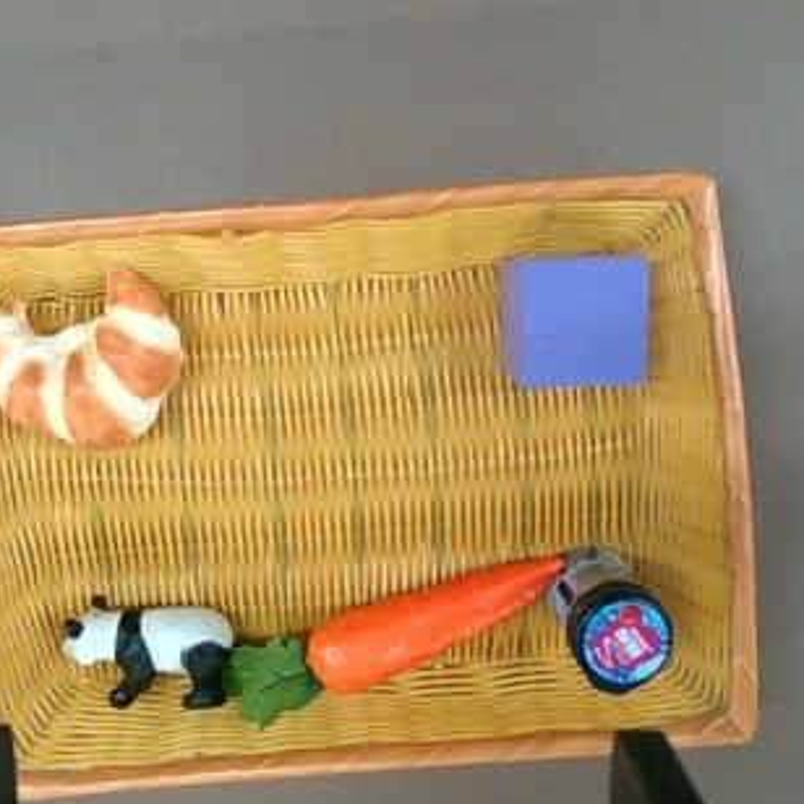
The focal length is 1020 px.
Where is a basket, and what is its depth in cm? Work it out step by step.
Pixel: (343, 455)
Endpoints: (304, 203), (350, 768)
Apparent span = √((350 - 304)² + (768 - 203)²) = 567 px
Real span ≈ 27.7 cm
Depth = focal length · real span / apparent span = 1020 · 27.7 / 567 = 49.8 cm
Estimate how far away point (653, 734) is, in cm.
14.6
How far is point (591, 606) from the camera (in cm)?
47.5
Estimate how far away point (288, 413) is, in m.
0.54
